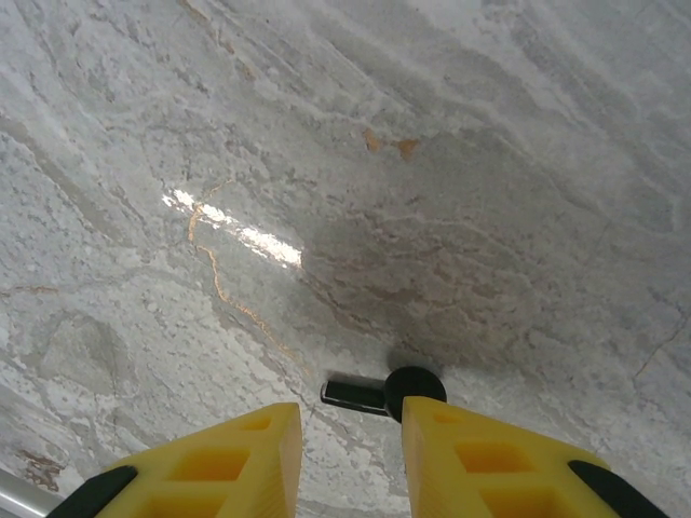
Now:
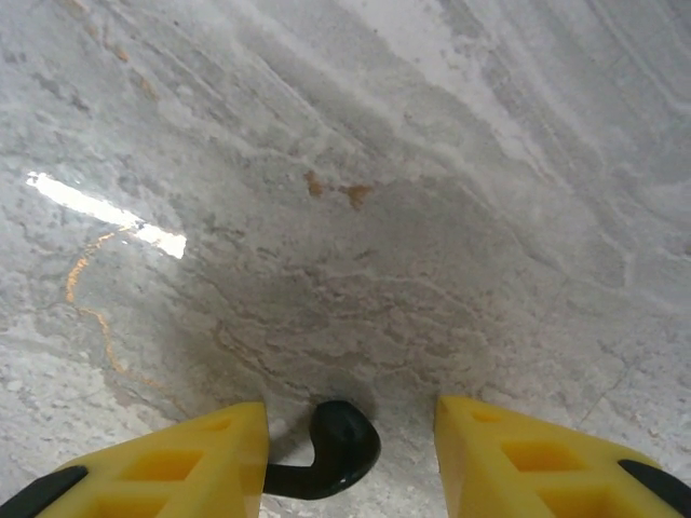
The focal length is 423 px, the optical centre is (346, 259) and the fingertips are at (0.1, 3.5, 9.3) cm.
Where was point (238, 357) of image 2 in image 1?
[312, 291]
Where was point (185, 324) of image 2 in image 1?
[271, 260]
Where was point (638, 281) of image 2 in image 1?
[687, 225]
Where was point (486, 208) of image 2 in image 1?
[522, 156]
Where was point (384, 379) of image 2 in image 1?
[436, 316]
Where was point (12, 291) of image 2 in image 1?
[153, 232]
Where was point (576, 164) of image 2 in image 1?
[608, 110]
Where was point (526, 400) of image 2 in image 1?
[575, 347]
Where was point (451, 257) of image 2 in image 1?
[492, 202]
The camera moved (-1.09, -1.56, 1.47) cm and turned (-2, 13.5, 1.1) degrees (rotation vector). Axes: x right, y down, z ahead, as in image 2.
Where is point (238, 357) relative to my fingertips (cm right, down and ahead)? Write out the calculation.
Match in image 1: (312, 291)
Lens distortion: small
With the camera's turn undone = (312, 291) rotated by (2, -13.5, -1.1) degrees = (208, 279)
Parallax in y = 279 - 357 = -78 px
Pixels from centre = 279 - 259 = 20 px
Depth = (focal length · move down - pixels from centre · move ahead) / parallax = (423 · (-1.56) - 20 · 1.47) / (-78) = (-659.88 - 29.4) / (-78) = -689.28 / (-78) = 8.8 cm
Right of the camera = (x - centre x) · depth / focal length = (238 - 346) · 8.8 / 423 = -2.2 cm
Down from the camera = (y - centre y) · depth / focal length = (357 - 259) · 8.8 / 423 = 2.0 cm
From the fingertips = (right, down, depth) - fingertips = (-2.2, 2.0, 8.8) - (0.1, 3.5, 9.3) = (-2.3, -1.5, -0.5) cm
Between the fingers? maybe
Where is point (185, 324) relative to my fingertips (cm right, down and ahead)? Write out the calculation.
Match in image 1: (271, 260)
Lens distortion: small
With the camera's turn undone = (271, 260) rotated by (2, -13.5, -1.1) degrees = (161, 247)
Parallax in y = 247 - 324 = -77 px
Pixels from centre = 247 - 259 = -12 px
Depth = (focal length · move down - pixels from centre · move ahead) / parallax = (423 · (-1.56) - (-12) · 1.47) / (-77) = (-659.88 - (-17.64)) / (-77) = -642.24 / (-77) = 8.3 cm
Right of the camera = (x - centre x) · depth / focal length = (185 - 346) · 8.3 / 423 = -3.2 cm
Down from the camera = (y - centre y) · depth / focal length = (324 - 259) · 8.3 / 423 = 1.3 cm
From the fingertips = (right, down, depth) - fingertips = (-3.2, 1.3, 8.3) - (0.1, 3.5, 9.3) = (-3.3, -2.2, -1.0) cm
Between the fingers? no
